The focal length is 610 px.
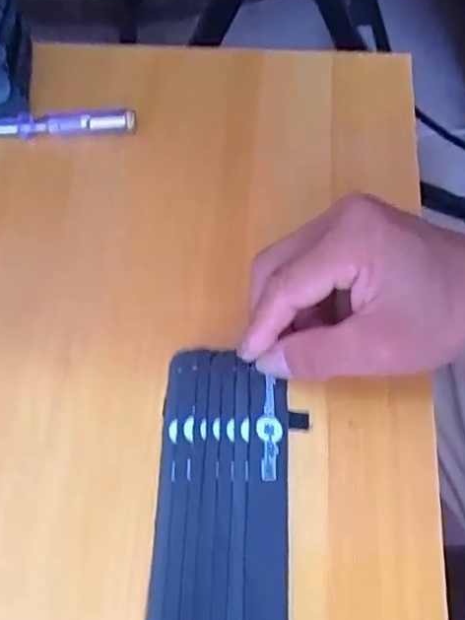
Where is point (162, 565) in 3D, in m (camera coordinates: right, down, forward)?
(-0.032, 0.115, 0.264)

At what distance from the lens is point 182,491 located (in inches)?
10.85

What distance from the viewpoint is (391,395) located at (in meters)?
0.296

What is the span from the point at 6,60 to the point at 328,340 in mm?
244

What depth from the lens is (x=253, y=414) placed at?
0.952 feet

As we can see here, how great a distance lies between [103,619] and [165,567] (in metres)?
0.034

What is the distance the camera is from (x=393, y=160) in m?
0.773

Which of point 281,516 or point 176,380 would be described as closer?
point 281,516

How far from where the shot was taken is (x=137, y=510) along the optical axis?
0.276m

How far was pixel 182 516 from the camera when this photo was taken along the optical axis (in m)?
0.272

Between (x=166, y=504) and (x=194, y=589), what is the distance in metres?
0.040

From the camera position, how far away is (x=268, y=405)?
0.963ft

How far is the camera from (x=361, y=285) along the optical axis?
26.6 cm

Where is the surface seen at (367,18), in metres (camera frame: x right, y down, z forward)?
(0.172, -0.368, 0.847)

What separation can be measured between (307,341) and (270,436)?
0.048 meters

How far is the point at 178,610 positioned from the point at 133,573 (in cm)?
2.6

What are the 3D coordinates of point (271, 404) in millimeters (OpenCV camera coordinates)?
(19, 47, 294)

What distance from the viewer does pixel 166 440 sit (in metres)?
0.288
